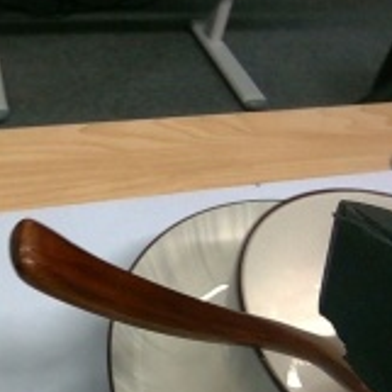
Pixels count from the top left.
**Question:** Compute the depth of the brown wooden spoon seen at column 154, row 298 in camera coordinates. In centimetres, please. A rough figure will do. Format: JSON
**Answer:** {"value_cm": 13}

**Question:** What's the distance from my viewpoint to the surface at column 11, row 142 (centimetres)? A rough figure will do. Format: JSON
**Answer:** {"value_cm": 33}

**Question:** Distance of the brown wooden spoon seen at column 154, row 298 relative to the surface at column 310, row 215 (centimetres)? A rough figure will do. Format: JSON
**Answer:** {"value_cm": 10}

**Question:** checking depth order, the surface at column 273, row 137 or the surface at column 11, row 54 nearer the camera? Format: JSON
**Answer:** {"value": "surface at column 273, row 137"}

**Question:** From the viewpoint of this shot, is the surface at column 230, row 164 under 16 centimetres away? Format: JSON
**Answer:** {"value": false}

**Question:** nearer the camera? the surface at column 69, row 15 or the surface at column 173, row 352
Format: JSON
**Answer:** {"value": "surface at column 173, row 352"}

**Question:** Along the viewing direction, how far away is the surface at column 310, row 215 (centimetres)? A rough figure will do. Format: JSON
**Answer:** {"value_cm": 21}

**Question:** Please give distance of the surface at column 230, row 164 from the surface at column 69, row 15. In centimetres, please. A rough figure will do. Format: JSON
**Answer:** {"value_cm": 163}

